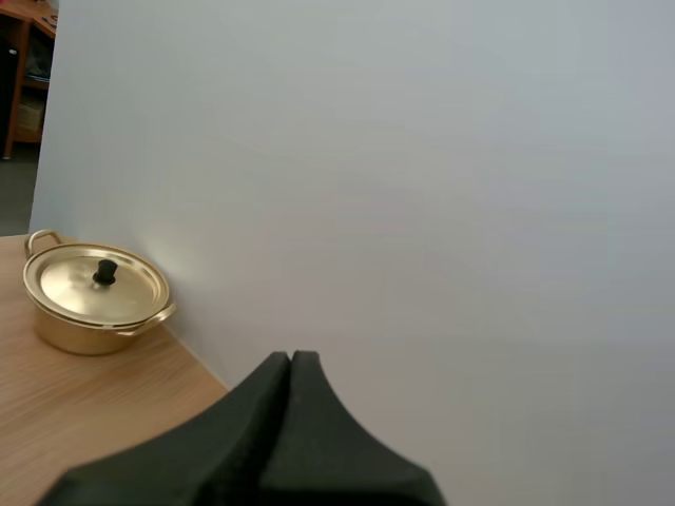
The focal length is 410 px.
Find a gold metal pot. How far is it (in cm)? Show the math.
Pixel: (97, 295)
Endpoints: (24, 281), (163, 319)
Size in the image = sqrt((163 - 24)^2 + (319 - 281)^2) = 144 px
True size ≈ 16.4 cm
Depth = focal length * true size / size in the image = 410 * 16.4 / 144 = 46.7 cm
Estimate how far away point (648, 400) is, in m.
0.350
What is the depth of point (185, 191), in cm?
56.0
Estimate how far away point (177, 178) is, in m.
0.562
